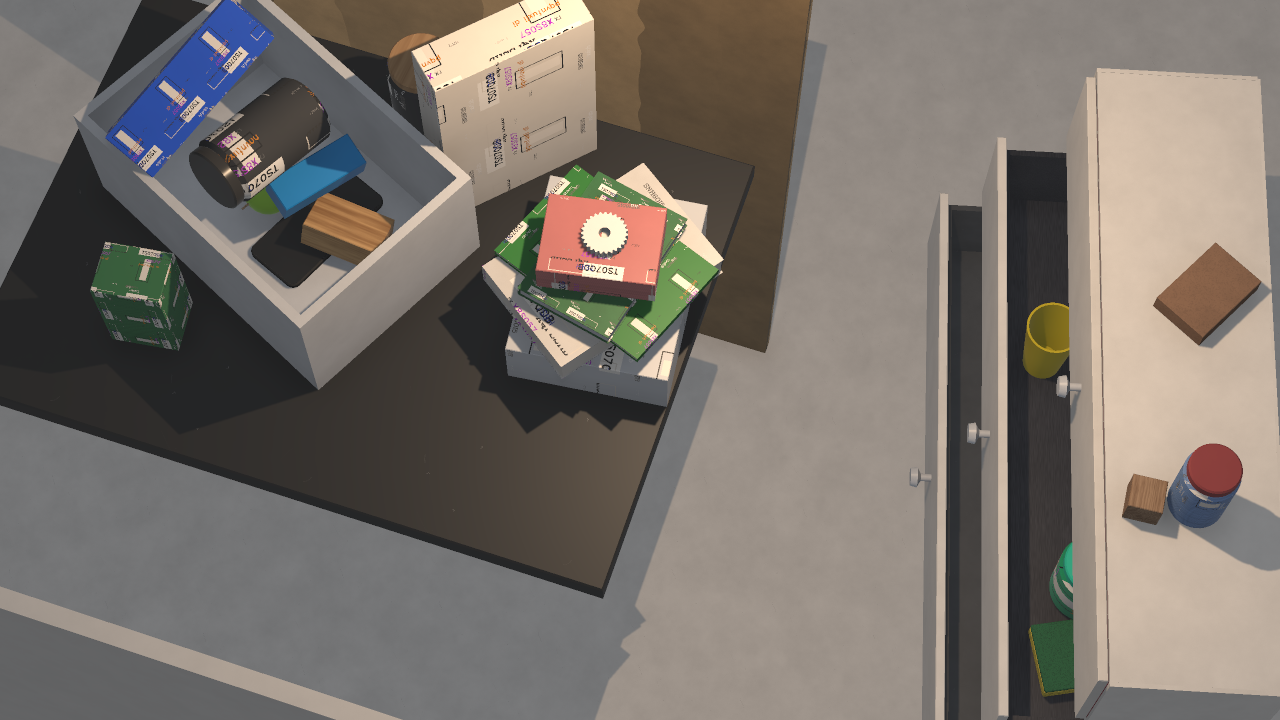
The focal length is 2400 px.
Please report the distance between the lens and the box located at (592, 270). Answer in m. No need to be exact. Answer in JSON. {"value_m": 2.6}
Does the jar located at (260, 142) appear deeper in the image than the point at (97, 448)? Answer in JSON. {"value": false}
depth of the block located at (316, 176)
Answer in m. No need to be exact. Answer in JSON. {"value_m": 2.8}
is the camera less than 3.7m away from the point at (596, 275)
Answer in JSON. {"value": true}
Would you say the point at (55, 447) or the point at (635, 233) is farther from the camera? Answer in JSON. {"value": "point at (55, 447)"}
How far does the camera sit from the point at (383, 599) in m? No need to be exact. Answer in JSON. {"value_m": 3.6}
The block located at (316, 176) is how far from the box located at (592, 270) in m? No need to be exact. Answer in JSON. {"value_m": 0.4}
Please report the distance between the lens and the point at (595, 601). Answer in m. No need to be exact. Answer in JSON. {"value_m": 3.6}
